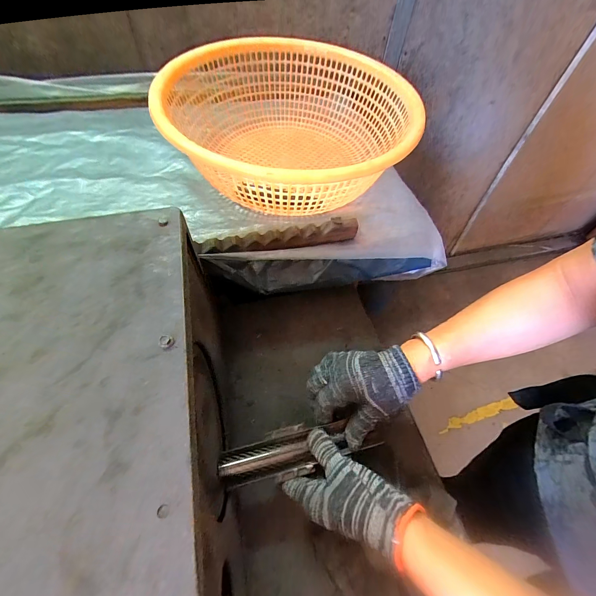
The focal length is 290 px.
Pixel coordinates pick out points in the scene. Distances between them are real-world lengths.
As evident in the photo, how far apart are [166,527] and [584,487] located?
367 mm

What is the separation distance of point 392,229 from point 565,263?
22.7 centimetres

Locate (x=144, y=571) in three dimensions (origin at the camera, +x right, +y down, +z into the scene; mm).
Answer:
(-86, 153, 160)

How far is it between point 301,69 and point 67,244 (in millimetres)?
533

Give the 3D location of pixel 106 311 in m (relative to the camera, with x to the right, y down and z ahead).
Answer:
(-0.165, 0.012, 0.248)

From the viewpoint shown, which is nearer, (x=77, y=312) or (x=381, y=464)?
(x=77, y=312)

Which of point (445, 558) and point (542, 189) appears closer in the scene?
point (445, 558)

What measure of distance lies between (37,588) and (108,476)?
5.4 cm

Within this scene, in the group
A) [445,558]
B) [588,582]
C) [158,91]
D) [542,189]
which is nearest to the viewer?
[445,558]

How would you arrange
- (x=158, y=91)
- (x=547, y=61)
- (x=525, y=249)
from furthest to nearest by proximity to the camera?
(x=525, y=249) > (x=547, y=61) > (x=158, y=91)

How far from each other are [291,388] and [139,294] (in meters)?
0.267

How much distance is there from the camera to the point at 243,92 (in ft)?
1.860

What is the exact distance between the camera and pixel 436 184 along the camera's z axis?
1149 millimetres

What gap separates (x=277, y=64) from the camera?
550 millimetres

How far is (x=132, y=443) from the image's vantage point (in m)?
0.194

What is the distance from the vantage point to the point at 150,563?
6.39 inches

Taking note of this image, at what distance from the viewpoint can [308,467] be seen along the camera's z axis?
322 millimetres

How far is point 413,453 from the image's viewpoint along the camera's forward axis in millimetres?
394

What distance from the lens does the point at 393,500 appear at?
26.2cm

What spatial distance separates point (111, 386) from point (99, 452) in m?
0.045

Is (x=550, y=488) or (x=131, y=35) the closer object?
(x=550, y=488)

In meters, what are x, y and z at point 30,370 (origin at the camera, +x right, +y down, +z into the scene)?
(-0.200, 0.055, 0.215)

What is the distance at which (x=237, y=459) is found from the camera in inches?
12.41
